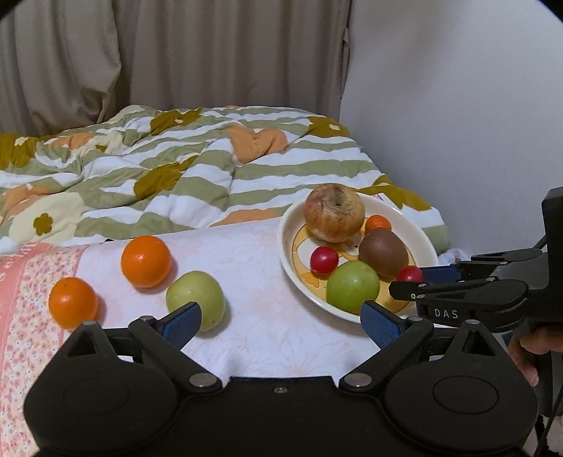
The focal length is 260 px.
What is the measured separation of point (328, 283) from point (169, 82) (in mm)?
1319

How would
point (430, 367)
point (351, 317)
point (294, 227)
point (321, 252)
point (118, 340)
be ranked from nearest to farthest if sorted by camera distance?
point (430, 367), point (118, 340), point (351, 317), point (321, 252), point (294, 227)

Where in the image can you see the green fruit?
(198, 298)

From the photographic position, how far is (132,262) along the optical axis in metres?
0.24

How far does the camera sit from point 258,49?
102.4 cm

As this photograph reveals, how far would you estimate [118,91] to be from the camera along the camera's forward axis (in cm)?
93.8

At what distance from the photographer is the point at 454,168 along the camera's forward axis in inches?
26.47

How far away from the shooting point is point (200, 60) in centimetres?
100.2

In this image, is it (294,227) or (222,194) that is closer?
(294,227)

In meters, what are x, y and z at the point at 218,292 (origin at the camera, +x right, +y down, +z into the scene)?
(-0.055, 0.042, 0.225)

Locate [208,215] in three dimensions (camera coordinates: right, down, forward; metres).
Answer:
(-0.167, -0.068, 0.592)

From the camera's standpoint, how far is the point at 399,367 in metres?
0.07

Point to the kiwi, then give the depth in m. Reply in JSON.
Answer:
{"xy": [383, 251], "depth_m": 0.274}

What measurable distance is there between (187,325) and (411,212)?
54.2cm

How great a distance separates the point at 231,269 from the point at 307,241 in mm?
98

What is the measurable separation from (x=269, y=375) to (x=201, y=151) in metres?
0.73

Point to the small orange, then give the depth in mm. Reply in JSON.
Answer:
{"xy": [378, 224], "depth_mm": 314}

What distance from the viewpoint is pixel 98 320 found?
22.3cm

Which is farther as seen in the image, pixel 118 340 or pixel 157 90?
pixel 157 90

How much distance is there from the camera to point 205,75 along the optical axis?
1.07 metres
